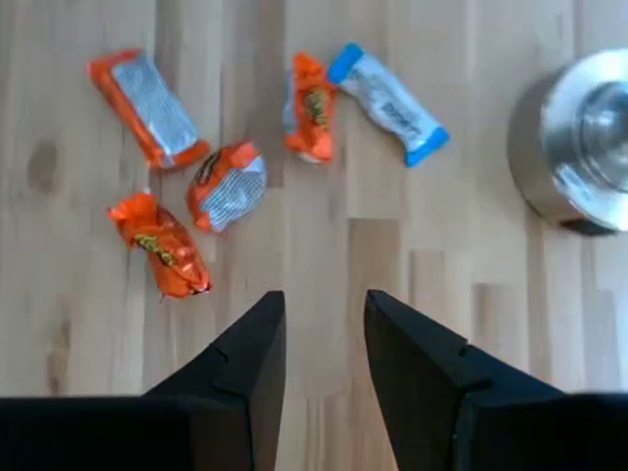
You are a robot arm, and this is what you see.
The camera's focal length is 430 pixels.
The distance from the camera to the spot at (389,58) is 31 centimeters.
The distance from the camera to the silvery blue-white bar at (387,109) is 29 centimeters.
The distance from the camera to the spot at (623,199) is 29 centimeters.
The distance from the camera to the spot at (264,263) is 28 centimeters.
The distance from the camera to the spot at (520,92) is 32 centimeters.
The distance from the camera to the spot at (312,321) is 28 centimeters.
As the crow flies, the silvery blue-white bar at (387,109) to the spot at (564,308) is 20 centimeters.
